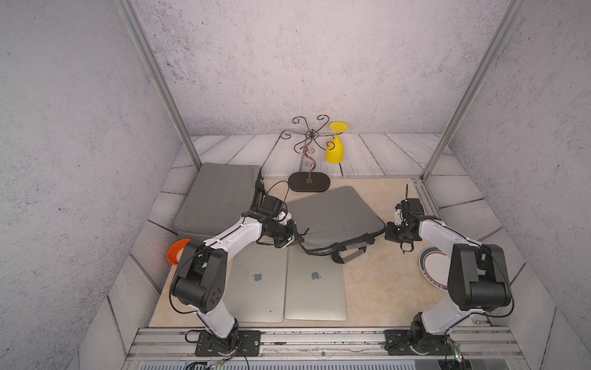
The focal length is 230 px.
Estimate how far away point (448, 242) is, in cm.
55.2
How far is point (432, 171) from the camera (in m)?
1.21
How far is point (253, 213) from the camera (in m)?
0.70
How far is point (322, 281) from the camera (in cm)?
87.6
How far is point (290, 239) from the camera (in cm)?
81.3
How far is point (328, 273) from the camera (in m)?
0.89
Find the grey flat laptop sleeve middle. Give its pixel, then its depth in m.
(212, 203), 1.027 m
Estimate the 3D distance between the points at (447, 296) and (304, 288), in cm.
46.6
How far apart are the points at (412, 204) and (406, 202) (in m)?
0.03
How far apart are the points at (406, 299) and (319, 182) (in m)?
0.64
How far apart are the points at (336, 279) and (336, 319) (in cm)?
13.9
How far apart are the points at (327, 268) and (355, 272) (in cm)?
11.0
